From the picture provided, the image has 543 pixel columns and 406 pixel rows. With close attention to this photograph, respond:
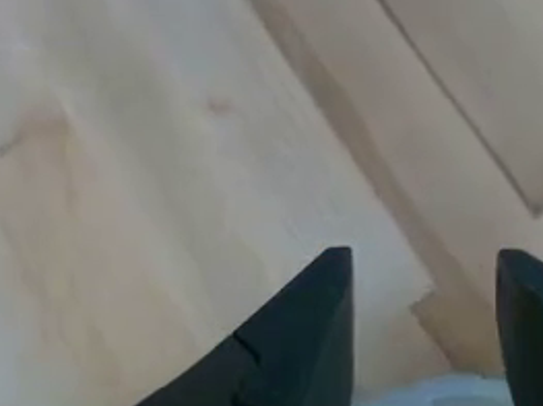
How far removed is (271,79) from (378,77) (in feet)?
0.144

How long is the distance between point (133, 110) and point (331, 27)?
0.290 ft

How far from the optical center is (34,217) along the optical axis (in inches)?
11.54

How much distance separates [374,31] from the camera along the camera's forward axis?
0.266m

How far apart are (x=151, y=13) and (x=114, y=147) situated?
0.059m

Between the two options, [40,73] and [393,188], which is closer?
[393,188]

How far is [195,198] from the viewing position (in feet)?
0.907

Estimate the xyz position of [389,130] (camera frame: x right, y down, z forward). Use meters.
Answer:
(0.046, -0.028, 0.260)

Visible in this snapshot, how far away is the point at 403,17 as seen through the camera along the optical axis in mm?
264

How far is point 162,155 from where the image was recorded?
0.927ft

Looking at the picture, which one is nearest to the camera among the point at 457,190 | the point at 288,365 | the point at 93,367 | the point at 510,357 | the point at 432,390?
the point at 288,365

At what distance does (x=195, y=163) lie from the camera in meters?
0.278

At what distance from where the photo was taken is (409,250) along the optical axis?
0.251 meters

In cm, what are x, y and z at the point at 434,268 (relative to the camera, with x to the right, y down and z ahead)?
(6.1, 2.5, 24.8)

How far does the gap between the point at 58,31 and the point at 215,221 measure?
0.363 ft

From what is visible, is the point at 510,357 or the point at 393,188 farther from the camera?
the point at 393,188

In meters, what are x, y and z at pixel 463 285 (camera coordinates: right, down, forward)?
(0.071, 0.031, 0.244)

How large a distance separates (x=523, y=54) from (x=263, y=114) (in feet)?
0.347

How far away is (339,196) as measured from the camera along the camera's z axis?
0.261 metres

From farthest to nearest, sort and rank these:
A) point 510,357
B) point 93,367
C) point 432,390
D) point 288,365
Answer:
point 93,367 > point 432,390 > point 510,357 > point 288,365

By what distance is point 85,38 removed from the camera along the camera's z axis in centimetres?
29.9

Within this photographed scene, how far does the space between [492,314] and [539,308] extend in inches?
6.55

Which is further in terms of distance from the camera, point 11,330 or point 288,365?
point 11,330
